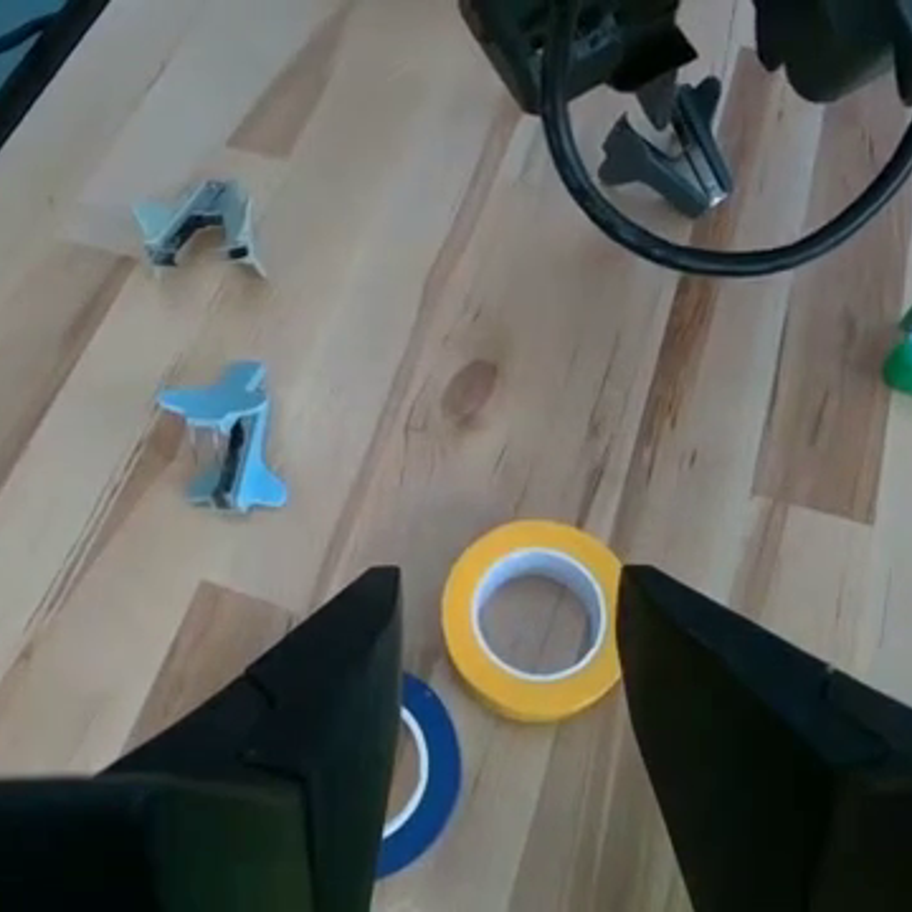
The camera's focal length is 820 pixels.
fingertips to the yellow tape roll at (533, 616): 0.18 m
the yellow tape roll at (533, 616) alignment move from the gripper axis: right 0.02 m, then down 0.10 m
